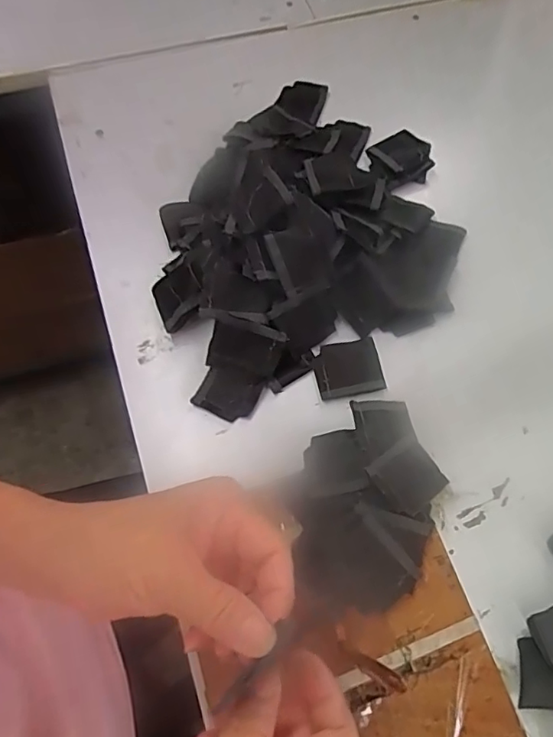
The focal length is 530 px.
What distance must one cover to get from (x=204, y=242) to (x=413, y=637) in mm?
348

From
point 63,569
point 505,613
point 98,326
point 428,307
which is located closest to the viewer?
point 63,569

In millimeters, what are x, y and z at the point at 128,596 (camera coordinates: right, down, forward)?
(-59, 94, 229)

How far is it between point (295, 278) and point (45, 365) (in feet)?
3.040

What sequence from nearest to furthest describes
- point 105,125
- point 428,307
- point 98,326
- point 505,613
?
point 505,613 → point 428,307 → point 105,125 → point 98,326

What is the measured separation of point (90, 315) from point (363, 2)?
0.725 meters

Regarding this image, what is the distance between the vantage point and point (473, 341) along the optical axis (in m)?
0.440

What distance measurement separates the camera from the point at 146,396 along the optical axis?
1.437 ft

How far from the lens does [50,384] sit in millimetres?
1250

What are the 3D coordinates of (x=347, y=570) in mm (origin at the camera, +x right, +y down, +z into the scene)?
(49, 135, 351)

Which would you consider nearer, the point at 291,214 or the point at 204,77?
the point at 291,214

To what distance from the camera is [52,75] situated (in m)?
0.614

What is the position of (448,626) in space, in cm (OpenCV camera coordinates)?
(11.7, 17.3, 34.4)

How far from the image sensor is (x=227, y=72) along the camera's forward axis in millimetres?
589

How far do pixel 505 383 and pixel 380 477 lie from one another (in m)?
0.147

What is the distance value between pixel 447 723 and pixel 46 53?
72.1cm

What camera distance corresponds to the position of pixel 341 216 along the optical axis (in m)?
0.481

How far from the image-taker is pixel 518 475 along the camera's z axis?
0.390m

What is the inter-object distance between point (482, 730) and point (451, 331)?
0.289m

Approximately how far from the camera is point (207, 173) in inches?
20.68

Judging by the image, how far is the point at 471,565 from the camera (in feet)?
1.215

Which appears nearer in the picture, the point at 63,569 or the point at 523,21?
the point at 63,569

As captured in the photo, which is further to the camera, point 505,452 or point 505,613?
point 505,452
